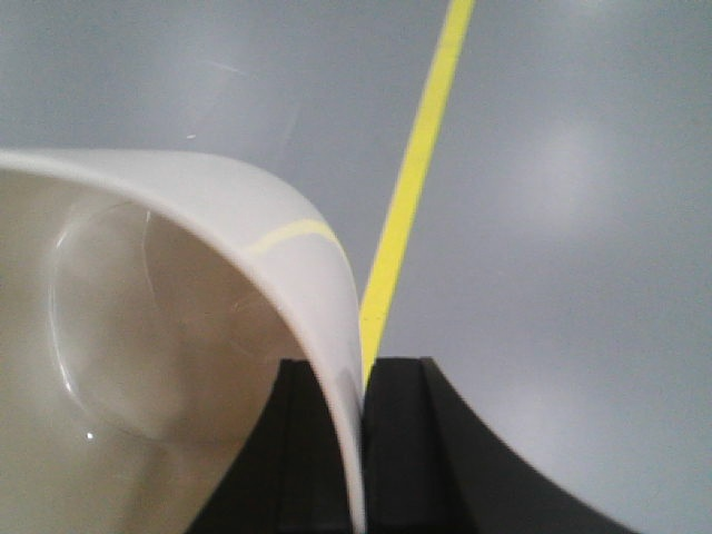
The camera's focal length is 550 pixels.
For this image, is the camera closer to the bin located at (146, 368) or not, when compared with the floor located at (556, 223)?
Yep.
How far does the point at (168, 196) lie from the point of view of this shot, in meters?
0.088 meters.
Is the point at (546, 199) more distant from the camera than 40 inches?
Yep.
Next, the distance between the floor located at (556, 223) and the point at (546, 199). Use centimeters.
7.0 centimeters.
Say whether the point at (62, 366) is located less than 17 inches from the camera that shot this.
Yep.
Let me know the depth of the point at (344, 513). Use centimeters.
7.6 centimeters.
